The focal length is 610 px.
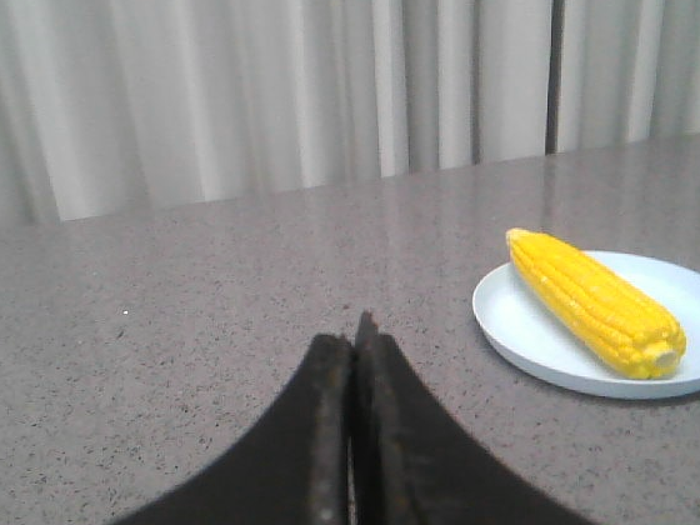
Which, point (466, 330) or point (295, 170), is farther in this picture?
point (295, 170)

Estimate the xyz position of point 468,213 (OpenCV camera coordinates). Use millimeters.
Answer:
(132, -55, 679)

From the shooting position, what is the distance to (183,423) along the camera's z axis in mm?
393

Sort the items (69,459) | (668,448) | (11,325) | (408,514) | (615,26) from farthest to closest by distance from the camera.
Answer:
(615,26)
(11,325)
(69,459)
(668,448)
(408,514)

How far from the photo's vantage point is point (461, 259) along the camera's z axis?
1.882ft

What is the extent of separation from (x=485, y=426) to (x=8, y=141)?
666 mm

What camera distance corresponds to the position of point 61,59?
2.290ft

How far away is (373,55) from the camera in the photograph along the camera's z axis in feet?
2.56

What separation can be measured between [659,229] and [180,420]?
18.66 inches

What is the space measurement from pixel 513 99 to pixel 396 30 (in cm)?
19.7

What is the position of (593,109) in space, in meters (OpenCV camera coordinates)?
(0.353, -0.222, 0.883)

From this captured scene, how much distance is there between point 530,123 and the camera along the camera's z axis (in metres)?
0.85

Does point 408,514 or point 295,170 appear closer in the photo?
point 408,514

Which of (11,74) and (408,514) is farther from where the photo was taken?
(11,74)

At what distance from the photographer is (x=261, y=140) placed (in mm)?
801

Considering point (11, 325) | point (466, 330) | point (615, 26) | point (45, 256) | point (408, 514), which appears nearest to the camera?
point (408, 514)

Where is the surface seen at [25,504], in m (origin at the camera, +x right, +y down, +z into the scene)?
(-0.177, 0.131, 0.344)

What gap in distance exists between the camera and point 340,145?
2.707ft

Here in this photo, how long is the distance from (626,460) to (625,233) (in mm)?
319

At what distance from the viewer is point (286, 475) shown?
0.232 ft

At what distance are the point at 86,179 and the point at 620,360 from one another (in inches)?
25.11

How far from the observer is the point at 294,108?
0.78 m

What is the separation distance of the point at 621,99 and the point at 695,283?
510 mm
